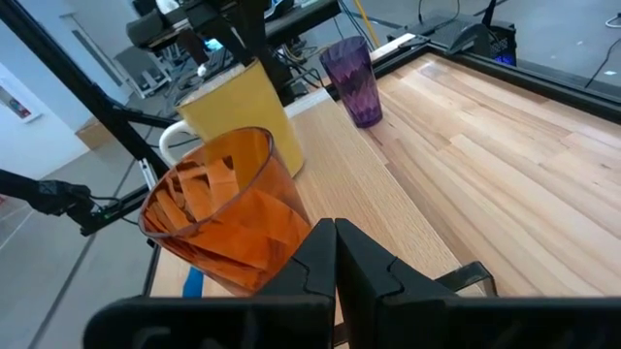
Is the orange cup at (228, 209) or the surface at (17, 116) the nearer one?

orange cup at (228, 209)

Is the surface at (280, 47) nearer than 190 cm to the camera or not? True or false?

True.

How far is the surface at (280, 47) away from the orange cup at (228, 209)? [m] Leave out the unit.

1.044

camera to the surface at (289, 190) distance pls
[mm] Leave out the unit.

183

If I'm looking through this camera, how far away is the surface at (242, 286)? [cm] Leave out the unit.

18.3

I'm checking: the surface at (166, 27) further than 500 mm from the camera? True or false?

False.

